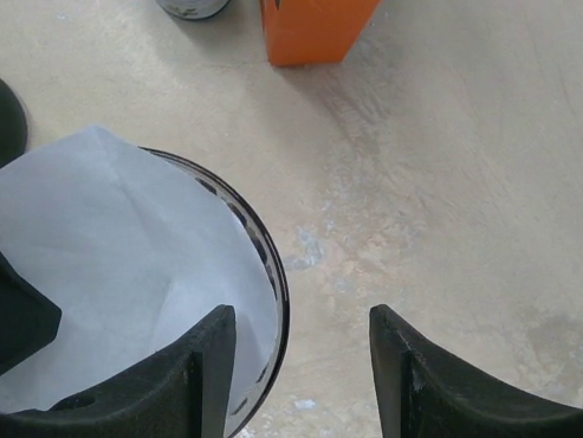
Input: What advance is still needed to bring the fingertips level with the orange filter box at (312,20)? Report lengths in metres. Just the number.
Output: 0.187
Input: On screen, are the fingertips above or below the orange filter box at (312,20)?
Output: below
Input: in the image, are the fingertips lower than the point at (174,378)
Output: no
